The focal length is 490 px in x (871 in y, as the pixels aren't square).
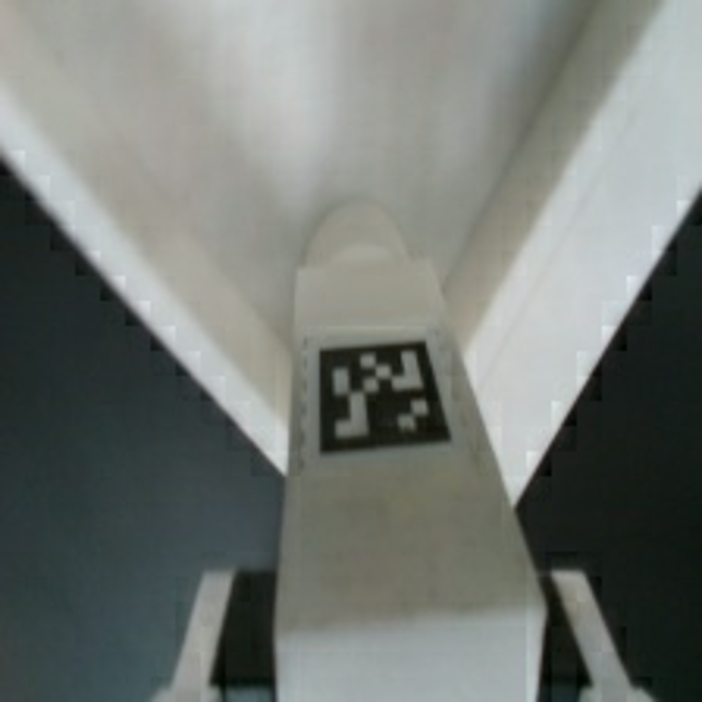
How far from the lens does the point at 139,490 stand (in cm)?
15.3

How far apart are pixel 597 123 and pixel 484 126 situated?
0.099 feet

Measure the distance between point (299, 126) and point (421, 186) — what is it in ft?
0.113

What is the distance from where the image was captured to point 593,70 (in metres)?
0.120

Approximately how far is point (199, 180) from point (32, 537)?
0.086m

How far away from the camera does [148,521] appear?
0.156 m

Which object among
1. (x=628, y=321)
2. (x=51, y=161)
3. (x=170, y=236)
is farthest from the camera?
(x=628, y=321)

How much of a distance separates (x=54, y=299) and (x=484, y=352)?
0.384ft

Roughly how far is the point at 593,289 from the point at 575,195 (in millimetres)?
14

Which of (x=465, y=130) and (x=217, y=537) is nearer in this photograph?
(x=465, y=130)

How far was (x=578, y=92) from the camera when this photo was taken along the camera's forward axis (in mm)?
123

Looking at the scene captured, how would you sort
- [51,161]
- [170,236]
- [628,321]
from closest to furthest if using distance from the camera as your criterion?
[51,161] < [170,236] < [628,321]

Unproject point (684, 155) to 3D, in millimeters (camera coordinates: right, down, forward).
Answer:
(74, -24, 112)

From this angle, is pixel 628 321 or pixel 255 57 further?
pixel 628 321

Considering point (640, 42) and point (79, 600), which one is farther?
point (79, 600)

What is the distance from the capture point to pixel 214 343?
4.55 inches

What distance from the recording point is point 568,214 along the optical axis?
0.375 feet

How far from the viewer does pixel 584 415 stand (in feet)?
0.513

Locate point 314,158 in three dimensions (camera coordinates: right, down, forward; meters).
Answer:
(-0.011, -0.028, 0.133)

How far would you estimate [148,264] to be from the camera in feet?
0.364

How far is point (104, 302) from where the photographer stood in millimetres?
140

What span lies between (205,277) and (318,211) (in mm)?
32

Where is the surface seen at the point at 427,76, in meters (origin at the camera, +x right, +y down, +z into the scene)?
(0.019, -0.040, 0.130)
